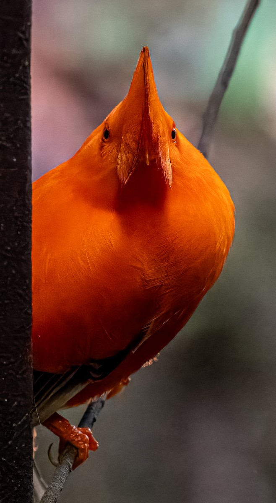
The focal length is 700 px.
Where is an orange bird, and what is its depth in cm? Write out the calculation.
Pixel: (120, 252)
Opposite edges: (74, 466), (147, 50)
Size in the image = √((147 − 74)² + (466 − 50)²) = 422 px
Real size ≈ 21.5 cm
Distance from the camera = focal length × real size ÷ size in the image = 700 × 21.5 ÷ 422 = 35.7 cm
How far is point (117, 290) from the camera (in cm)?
35.2
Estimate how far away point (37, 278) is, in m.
0.35
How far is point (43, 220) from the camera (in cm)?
36.6
